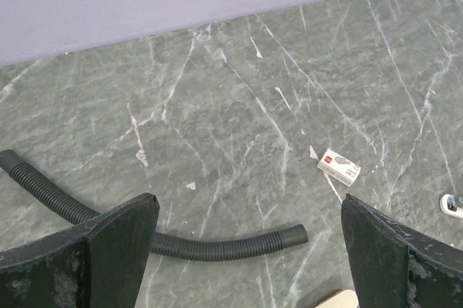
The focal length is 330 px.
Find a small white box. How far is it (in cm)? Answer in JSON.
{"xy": [334, 164], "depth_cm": 45.6}
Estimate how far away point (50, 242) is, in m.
0.089
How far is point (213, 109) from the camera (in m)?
0.490
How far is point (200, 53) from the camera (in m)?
0.533
